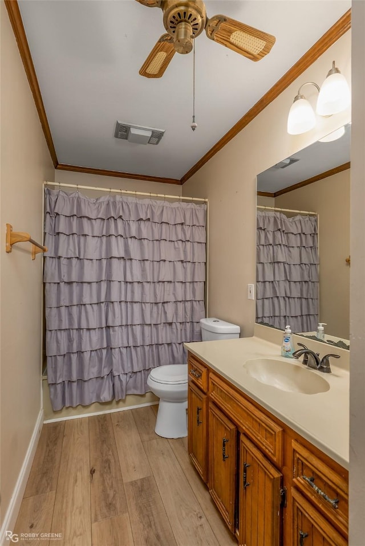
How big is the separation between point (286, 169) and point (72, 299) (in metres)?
1.98

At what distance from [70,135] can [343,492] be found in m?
2.83

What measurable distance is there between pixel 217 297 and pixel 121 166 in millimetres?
1824

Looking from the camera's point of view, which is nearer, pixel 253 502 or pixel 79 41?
pixel 253 502

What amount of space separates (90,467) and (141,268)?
1.58 meters

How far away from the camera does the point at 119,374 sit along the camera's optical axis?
2.52 metres

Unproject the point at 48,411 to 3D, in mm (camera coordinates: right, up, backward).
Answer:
(-1165, -1204, -2354)

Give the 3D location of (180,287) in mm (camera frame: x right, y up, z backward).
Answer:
(-20, -146, -2709)

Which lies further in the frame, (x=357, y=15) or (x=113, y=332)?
(x=113, y=332)

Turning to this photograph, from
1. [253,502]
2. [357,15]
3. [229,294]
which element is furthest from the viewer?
[229,294]

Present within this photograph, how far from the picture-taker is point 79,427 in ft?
7.43

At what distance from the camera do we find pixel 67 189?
307 centimetres

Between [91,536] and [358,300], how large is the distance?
168 cm

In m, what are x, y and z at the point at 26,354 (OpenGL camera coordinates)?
(-1.01, -0.52, -1.74)

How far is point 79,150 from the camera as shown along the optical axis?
2.67 metres

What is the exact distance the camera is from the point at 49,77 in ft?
5.53

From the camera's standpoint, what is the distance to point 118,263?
252 cm

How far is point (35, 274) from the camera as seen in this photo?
2027 mm

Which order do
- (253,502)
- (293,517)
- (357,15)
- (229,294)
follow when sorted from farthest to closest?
1. (229,294)
2. (253,502)
3. (293,517)
4. (357,15)

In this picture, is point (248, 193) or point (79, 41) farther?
point (248, 193)

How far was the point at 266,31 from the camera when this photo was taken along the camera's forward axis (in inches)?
54.4

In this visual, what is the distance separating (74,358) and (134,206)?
148 cm

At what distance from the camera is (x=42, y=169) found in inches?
88.7
